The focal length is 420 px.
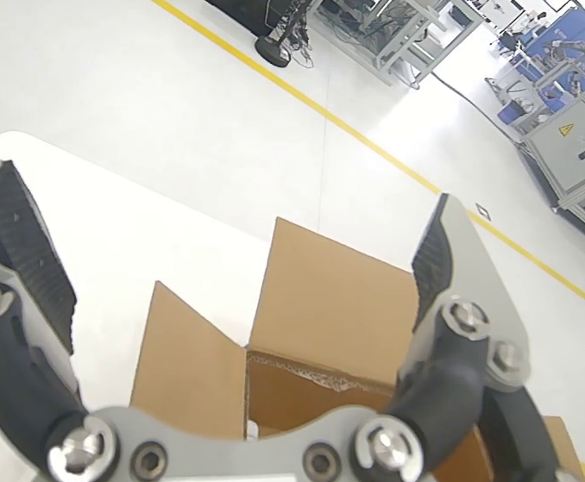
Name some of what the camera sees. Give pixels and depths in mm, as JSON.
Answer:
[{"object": "box", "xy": [325, 297], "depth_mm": 428}]

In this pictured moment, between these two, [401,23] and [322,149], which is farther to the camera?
[401,23]

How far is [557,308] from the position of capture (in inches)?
118.59

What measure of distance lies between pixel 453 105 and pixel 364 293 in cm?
457.4

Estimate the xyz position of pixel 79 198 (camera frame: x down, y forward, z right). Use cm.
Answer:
(-5.3, 51.4, -27.9)

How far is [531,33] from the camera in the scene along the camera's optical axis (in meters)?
6.011

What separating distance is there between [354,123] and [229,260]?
2.287 m

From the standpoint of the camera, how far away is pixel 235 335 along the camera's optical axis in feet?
1.843

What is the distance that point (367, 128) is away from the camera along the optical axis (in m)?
2.786

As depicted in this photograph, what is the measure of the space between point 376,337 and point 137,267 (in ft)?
0.976

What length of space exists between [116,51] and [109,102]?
35.6 cm

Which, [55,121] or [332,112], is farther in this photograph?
[332,112]

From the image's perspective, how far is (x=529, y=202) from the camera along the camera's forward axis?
403.8cm

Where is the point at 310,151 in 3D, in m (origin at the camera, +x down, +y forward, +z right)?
(-0.477, 2.188, 0.096)

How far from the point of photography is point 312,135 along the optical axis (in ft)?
7.548

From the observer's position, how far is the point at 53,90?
1354 millimetres

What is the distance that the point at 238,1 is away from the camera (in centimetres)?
240.6

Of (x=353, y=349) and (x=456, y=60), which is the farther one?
(x=456, y=60)
